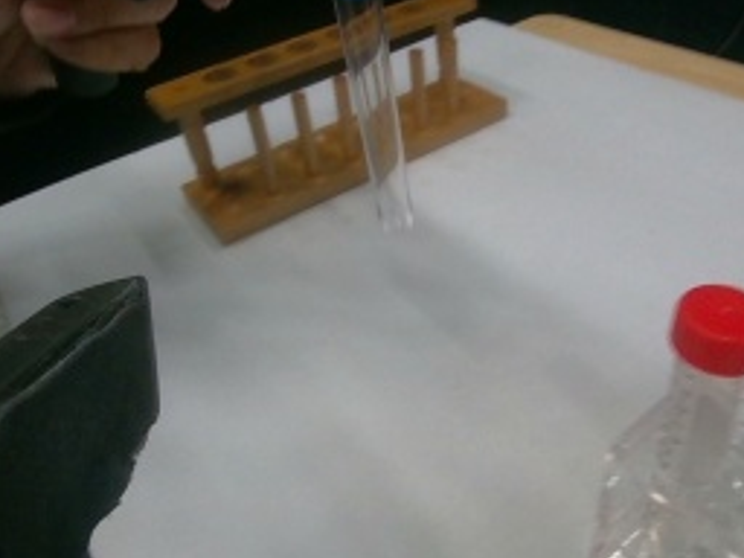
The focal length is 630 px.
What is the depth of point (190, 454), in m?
0.280
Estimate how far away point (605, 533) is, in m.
0.208
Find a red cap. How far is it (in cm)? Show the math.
Location: (722, 318)
Opposite edges: (709, 373), (733, 289)
Apparent span = √((733 − 709)² + (373 − 289)²) = 87 px
Real span ≈ 2.1 cm
Depth = focal length × real span / apparent span = 630 × 2.1 / 87 = 15.2 cm
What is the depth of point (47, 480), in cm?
6.3
